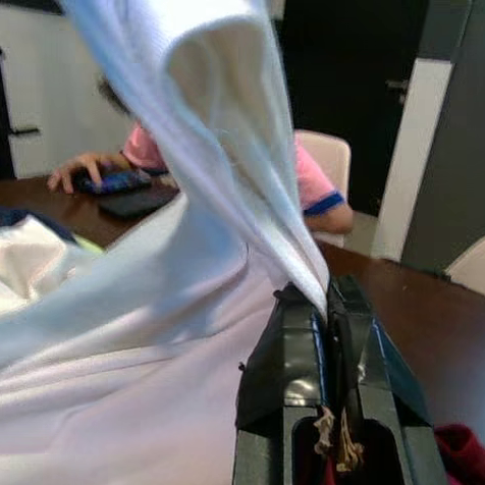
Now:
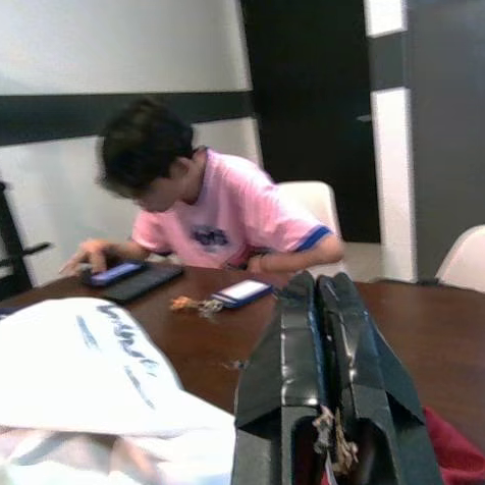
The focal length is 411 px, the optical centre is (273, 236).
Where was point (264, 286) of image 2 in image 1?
hidden
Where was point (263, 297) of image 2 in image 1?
hidden
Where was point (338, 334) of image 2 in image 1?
on the gripper
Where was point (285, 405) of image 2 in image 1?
on the gripper
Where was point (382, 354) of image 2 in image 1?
on the gripper
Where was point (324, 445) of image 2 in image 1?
on the gripper
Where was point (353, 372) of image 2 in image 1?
on the gripper
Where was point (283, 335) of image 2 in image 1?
on the gripper
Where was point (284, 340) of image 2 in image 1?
on the gripper
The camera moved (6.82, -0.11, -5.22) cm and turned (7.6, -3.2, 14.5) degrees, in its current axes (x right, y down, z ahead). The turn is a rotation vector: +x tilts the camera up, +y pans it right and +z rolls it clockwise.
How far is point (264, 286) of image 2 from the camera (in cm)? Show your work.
Match in image 1: hidden, so can't triangulate
Depth ≈ 71.2 cm
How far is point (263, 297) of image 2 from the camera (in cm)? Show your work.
Match in image 1: hidden, so can't triangulate
Depth ≈ 69.1 cm
